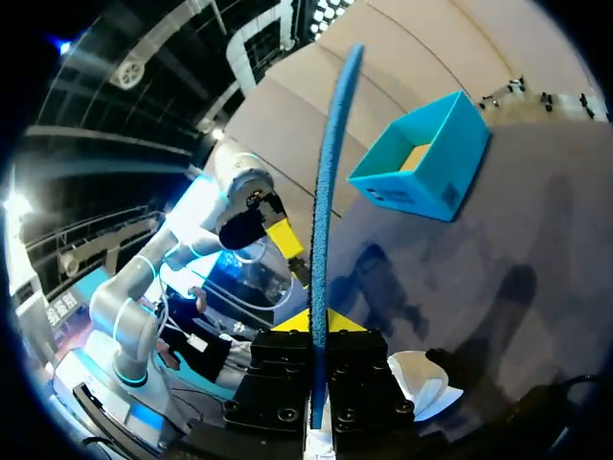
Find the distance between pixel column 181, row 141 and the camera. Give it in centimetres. 432.1 cm
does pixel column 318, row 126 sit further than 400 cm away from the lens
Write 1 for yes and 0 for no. 0
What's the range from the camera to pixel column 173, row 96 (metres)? 2.849 m
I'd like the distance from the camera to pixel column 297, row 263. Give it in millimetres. 308 mm
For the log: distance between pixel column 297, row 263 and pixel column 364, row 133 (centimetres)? 173.0 cm
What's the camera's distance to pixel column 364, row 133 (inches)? 65.4 in
